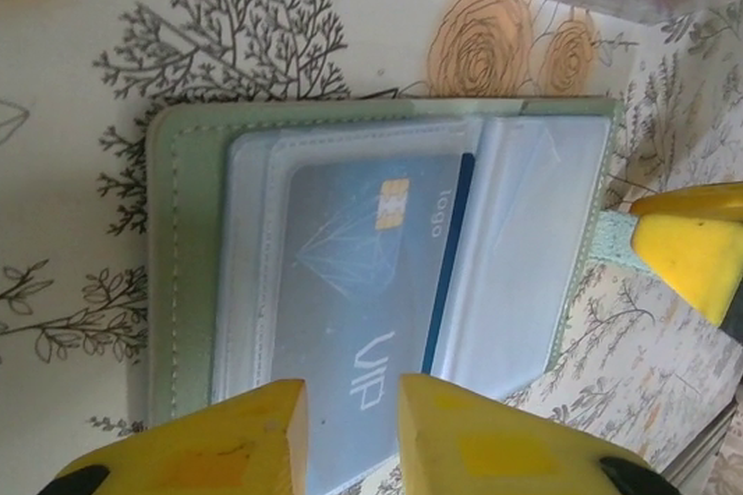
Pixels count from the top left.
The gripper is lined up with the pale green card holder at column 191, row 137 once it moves 0.025 m left and 0.044 m up.
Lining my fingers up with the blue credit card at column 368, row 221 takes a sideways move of 0.003 m right.
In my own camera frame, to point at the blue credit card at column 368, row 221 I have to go up.
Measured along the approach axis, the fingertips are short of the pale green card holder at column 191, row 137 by 0.011 m.
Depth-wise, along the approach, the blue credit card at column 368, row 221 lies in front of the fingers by 0.031 m.
